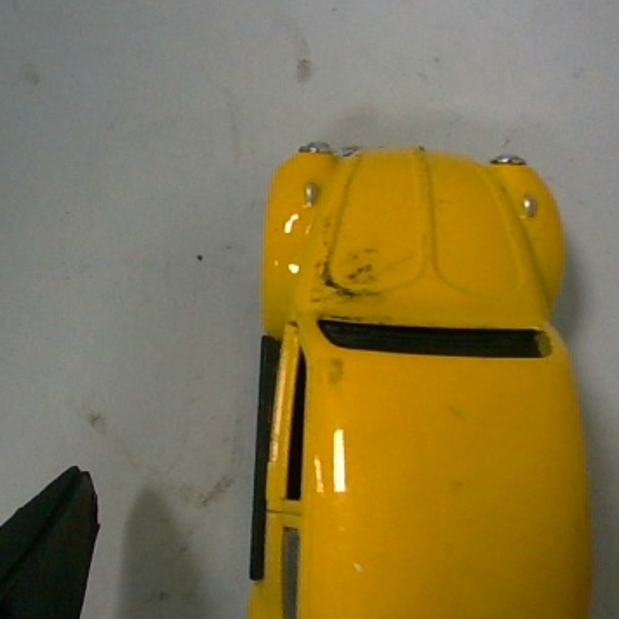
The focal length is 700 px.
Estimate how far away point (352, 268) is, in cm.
9.5
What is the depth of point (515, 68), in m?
0.146
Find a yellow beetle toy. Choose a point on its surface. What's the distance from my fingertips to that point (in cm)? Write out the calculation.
Where the fingertips would meet: pixel (343, 473), depth ≈ 10.0 cm
Yellow beetle toy: pixel (430, 449), depth ≈ 8.2 cm
Ahead = object depth − fingertip depth = 8.2 − 10.0 = -1.8 cm
Right of the fingertips ≈ 0.9 cm
Down from the fingertips ≈ -0.7 cm
Distance = √(ahead² + right² + down²) = √((-1.8)² + 0.9² + (-0.7)²) = 2.1 cm
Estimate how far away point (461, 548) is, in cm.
7.9
